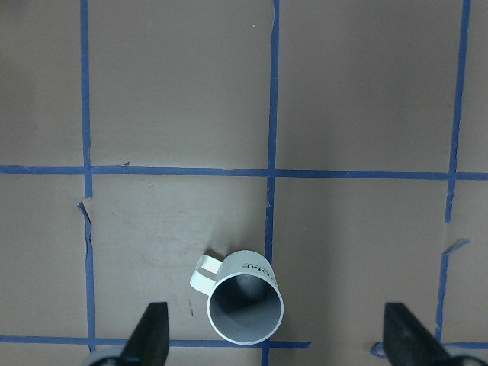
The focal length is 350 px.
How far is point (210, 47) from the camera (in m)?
0.445
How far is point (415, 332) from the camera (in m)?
0.121
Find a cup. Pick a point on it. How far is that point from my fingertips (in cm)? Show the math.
Where the fingertips would meet: at (273, 310), depth ≈ 16.0 cm
Cup: at (245, 304), depth ≈ 47.0 cm
Forward = object depth - fingertip depth = 47.0 - 16.0 = 31.0 cm
Right of the fingertips ≈ -1.5 cm
Down from the fingertips ≈ 10.4 cm
Straight-line distance = sqrt(forward^2 + right^2 + down^2) = sqrt(31.0^2 + (-1.5)^2 + 10.4^2) = 32.7 cm
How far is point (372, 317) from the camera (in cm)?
48.6
